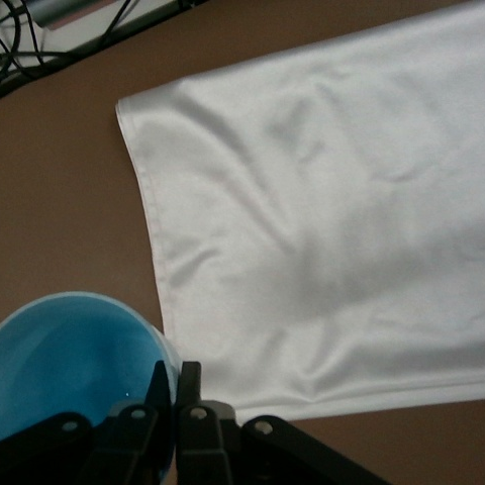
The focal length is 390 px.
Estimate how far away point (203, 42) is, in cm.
39.7
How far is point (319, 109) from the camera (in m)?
0.375
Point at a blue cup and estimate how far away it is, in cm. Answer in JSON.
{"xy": [59, 369], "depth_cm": 17.8}
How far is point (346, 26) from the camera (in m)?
0.374
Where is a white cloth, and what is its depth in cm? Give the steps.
Pixel: (329, 223)
Endpoints: (318, 44), (359, 411)
Apparent size = √((359 − 318)² + (411 − 44)²) = 369 px
Actual size ≈ 35.3 cm
Distance = focal length × actual size / apparent size = 390 × 35.3 / 369 = 37.3 cm
